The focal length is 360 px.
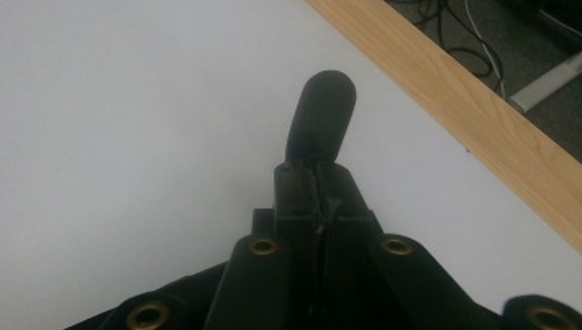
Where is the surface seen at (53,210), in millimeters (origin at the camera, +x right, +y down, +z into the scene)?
(-128, 25, 184)

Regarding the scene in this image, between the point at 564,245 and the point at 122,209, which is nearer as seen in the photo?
the point at 122,209

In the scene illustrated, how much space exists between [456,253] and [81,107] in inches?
9.94

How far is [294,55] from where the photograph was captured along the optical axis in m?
0.28

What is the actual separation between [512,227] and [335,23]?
22.4 cm

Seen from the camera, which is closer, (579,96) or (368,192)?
(368,192)

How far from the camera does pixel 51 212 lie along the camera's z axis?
0.18 meters

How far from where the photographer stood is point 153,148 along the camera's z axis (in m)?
0.21

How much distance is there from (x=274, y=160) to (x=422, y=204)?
0.326 ft

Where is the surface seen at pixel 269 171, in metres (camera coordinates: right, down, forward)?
(-0.013, 0.004, 0.220)

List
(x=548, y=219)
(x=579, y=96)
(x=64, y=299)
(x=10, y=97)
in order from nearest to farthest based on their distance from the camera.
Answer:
(x=64, y=299)
(x=10, y=97)
(x=548, y=219)
(x=579, y=96)

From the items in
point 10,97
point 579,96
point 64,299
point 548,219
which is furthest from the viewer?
point 579,96

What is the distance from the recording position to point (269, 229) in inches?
3.44

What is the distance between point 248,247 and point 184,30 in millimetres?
245

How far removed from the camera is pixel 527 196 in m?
0.28

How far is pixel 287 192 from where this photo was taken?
9.2cm

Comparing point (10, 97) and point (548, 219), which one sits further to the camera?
point (548, 219)

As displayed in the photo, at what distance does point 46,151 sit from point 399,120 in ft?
0.77

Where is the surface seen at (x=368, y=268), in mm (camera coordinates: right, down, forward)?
(15, 21, 72)

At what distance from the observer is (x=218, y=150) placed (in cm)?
21.9

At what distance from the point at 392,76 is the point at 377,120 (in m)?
0.07

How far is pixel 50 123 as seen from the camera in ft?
0.69

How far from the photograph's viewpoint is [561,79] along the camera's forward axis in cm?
136.0
